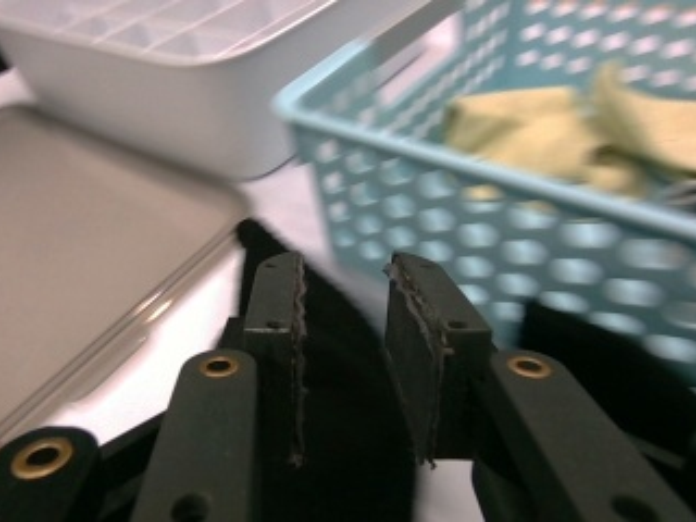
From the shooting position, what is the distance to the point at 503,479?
66 millimetres

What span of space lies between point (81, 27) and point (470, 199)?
0.389m

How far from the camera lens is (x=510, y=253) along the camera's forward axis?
0.505 feet

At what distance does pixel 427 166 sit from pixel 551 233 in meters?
0.041

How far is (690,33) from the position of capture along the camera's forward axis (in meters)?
0.255

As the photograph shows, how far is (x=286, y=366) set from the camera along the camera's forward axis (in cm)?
7.7

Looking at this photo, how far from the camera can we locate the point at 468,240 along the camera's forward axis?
16.1cm

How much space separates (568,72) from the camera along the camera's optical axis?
0.299 meters

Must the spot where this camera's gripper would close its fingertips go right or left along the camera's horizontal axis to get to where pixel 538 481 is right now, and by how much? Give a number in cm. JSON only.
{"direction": "right", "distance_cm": 2.3}

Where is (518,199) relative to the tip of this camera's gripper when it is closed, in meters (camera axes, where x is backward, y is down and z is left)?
(-0.025, -0.024, -0.049)

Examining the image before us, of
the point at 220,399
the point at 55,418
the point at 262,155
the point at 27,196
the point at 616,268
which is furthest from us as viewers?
the point at 27,196

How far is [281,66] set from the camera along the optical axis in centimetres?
24.7

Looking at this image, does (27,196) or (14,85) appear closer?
(27,196)

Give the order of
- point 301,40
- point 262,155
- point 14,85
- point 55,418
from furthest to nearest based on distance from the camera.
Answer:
point 14,85, point 262,155, point 301,40, point 55,418

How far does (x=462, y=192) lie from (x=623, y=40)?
0.198m

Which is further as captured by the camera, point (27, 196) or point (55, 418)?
point (27, 196)

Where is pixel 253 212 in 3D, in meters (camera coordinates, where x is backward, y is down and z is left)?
(-0.260, -0.027, 0.053)

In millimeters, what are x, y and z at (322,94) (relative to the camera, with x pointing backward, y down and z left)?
(-189, -67, 10)

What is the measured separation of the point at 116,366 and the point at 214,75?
146mm

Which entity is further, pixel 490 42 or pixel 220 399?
pixel 490 42

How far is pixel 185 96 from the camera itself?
0.802ft

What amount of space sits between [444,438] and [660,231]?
77mm

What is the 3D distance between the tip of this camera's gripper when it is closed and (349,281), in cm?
10.6

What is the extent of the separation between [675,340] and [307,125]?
0.128 metres

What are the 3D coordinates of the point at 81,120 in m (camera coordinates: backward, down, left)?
(-0.350, -0.110, 0.208)

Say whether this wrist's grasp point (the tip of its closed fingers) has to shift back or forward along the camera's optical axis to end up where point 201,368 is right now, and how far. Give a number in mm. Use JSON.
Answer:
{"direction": "back", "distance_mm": 45}

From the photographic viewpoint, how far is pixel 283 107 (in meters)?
0.172
